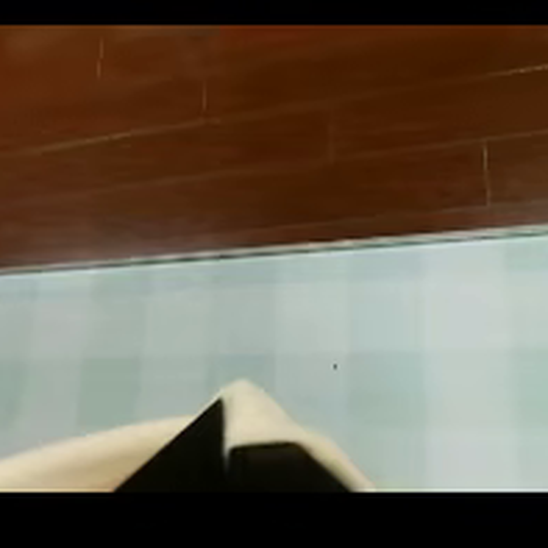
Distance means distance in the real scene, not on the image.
Going straight from the spot at column 279, row 426 to the spot at column 315, row 349 covers 45 millimeters.
Comparing the spot at column 460, row 463 with the spot at column 51, row 440, the nearer to the camera is the spot at column 460, row 463.
The estimated depth of the spot at column 271, row 407 from the camera is 328 millimeters.
Looking through the camera, the spot at column 104, row 299 is about 378 millimeters away.
From the spot at column 104, row 299 to the spot at column 51, row 440 it is 88 millimeters.
Along the camera's viewing axis, the spot at column 454, row 426 is 308 millimeters out.
Seen from the camera, the spot at column 315, row 349 lies at a depth of 336 millimeters.
